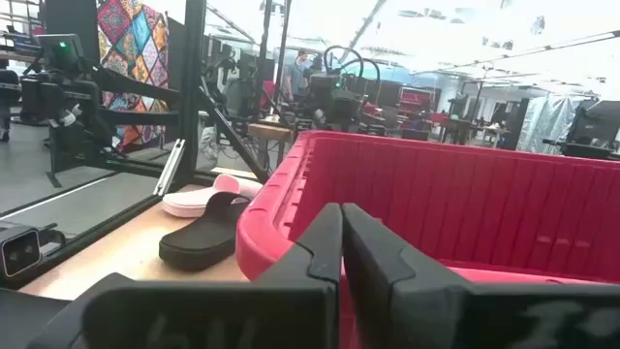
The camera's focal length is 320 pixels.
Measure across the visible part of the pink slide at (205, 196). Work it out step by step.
Actual size ~ 18.9 cm
Opposite edges: (165, 210), (252, 181)
Size in pixels = sqrt((252 - 165)**2 + (210 - 181)**2) = 92 px
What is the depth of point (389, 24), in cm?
455.7
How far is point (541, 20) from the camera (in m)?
4.306
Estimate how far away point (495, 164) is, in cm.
51.6
